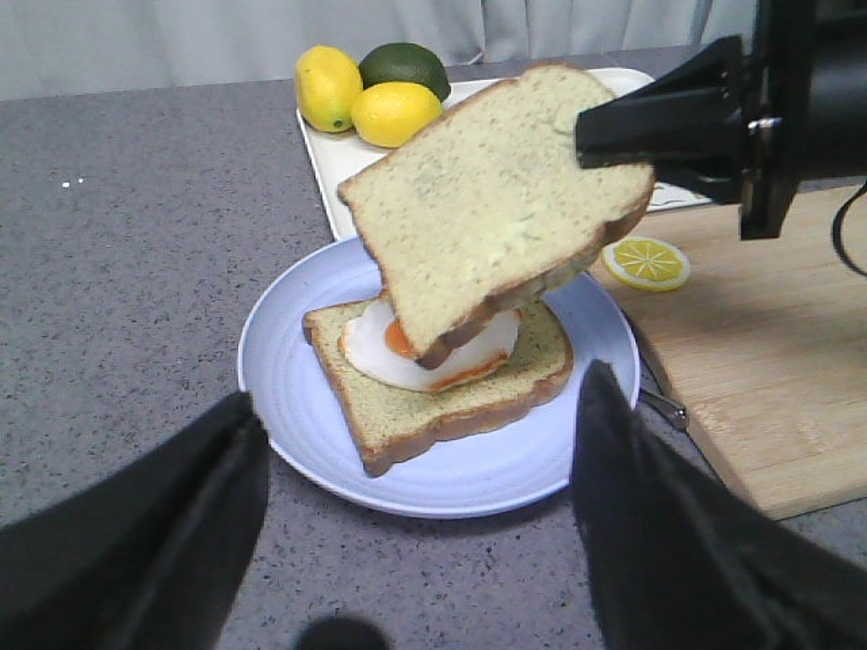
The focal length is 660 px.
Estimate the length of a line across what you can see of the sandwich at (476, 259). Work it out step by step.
True size ≈ 16.1 cm
Opposite edges: (413, 138), (550, 398)
Apparent size = √((550 − 413)² + (398 − 138)²) = 294 px
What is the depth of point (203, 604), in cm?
8.9
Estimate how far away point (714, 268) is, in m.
0.459
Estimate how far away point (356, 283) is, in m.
0.447
